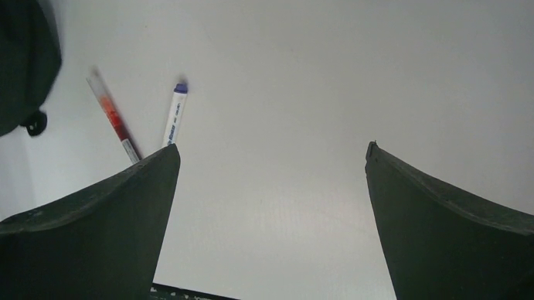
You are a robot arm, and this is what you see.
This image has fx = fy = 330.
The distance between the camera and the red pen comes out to 14.7 in.
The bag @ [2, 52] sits 13.6 in from the camera.
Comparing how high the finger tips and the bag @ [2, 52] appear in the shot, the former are lower.
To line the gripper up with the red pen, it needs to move 7.8 in to the left.
